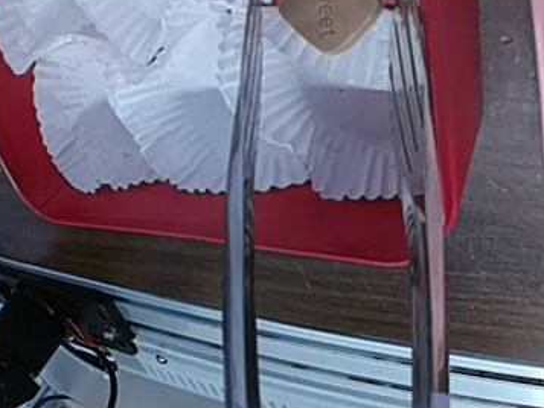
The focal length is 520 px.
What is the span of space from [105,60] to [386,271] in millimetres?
153

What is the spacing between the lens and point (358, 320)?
26.8 centimetres

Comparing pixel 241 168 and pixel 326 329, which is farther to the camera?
pixel 326 329

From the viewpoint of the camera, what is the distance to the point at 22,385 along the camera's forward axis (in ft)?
1.216

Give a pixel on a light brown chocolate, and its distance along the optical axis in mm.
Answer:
(328,3), 141 mm

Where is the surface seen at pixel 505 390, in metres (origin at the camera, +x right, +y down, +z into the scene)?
(0.128, 0.103, 0.253)

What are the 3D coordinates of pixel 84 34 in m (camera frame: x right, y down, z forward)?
(-0.073, -0.066, 0.185)

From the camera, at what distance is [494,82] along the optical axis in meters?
0.155

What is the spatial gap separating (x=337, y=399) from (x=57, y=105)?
0.820ft

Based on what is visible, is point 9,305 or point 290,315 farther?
point 9,305

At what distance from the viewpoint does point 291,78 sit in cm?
16.3

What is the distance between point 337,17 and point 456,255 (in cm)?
11.8

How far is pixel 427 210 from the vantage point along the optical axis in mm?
86

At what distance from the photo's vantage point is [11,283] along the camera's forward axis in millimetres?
446

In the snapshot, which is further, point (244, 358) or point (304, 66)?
point (304, 66)

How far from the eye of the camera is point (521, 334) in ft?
0.728

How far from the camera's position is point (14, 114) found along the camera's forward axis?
201 millimetres

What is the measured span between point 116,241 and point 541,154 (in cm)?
25.4
